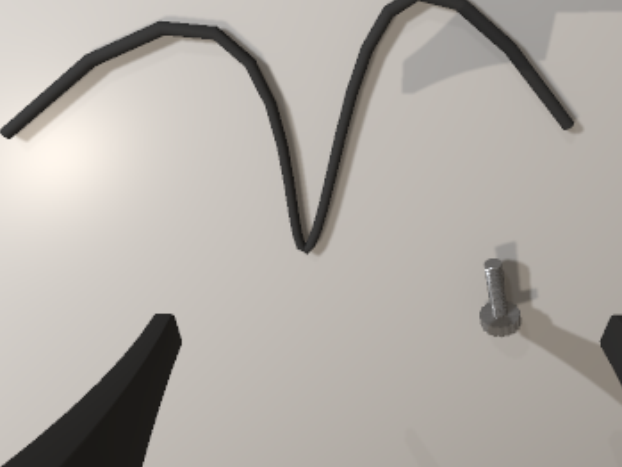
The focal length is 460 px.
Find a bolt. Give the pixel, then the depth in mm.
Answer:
(498,314), 210 mm

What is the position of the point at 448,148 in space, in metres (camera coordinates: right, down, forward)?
(0.055, -0.034, 0.182)

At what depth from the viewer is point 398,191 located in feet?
0.635

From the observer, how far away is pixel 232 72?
0.173 metres

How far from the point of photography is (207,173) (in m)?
0.196

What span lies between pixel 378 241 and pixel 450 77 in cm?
7.6

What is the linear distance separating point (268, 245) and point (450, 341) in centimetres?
11.2

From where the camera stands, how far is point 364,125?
0.588 ft

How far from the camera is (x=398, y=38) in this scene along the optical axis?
162mm

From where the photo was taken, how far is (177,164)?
194mm

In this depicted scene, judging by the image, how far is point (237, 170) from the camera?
19.4cm

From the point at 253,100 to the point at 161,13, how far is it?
0.041m

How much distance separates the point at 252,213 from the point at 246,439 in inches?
6.84

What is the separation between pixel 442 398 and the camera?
0.266m

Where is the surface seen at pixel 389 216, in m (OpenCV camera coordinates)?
(0.035, -0.007, 0.200)
